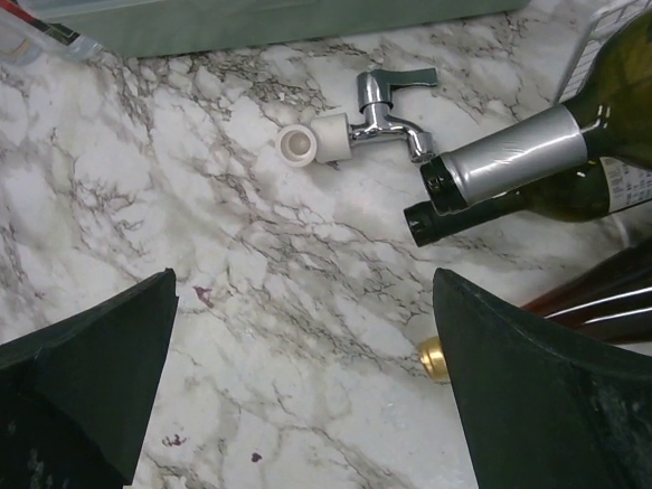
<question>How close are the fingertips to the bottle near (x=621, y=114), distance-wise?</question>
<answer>5.8 inches.</answer>
